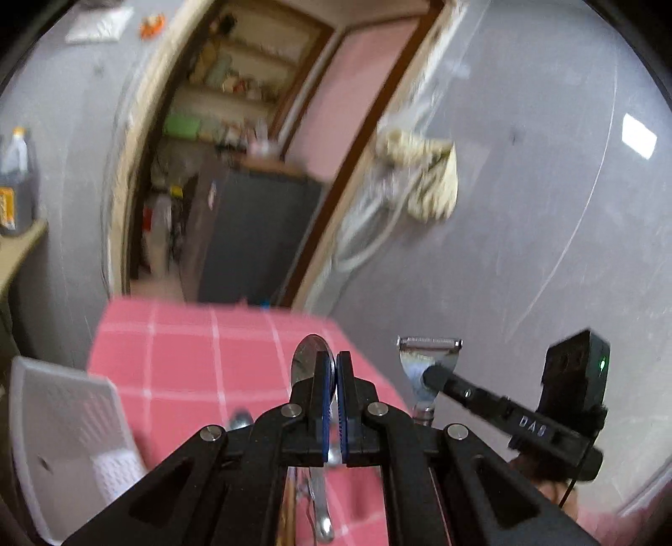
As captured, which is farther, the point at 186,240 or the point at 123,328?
the point at 186,240

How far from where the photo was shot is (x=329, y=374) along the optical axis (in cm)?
11.1

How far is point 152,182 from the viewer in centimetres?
136.5

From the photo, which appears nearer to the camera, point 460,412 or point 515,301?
point 515,301

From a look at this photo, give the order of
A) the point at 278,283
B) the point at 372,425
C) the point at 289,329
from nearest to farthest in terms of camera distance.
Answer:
the point at 372,425, the point at 289,329, the point at 278,283

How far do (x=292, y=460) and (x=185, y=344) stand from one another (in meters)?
0.325

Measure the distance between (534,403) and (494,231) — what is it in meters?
0.473

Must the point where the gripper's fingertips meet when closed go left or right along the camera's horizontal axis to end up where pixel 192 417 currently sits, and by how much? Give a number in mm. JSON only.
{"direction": "left", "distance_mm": 169}

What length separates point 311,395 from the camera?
0.302 feet

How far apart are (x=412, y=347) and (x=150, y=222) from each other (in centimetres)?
155.8

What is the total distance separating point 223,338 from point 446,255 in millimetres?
631

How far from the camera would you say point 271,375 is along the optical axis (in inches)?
14.24

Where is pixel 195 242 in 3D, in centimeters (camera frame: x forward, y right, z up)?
(116.9, -68.8, 25.4)

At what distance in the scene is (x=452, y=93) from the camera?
634 millimetres

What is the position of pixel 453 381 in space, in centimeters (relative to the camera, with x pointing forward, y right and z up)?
(17.5, 9.4, -6.8)

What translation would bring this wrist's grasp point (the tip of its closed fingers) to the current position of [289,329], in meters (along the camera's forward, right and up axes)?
(0.318, -0.075, -0.029)

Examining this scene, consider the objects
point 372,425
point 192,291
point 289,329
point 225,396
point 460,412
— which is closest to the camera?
point 372,425

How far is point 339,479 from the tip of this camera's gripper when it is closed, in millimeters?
241

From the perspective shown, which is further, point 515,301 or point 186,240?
point 186,240

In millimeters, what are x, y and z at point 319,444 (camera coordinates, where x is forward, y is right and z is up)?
(70, -4, -47)

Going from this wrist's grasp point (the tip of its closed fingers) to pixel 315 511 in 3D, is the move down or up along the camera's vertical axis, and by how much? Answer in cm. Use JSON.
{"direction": "down", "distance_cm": 21.1}

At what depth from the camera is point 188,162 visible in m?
1.431

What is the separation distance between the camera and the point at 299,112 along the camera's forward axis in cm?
145.4

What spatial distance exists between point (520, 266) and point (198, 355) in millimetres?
717

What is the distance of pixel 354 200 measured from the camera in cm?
82.4

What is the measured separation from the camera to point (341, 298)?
3.436ft

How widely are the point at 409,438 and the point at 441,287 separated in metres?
0.716
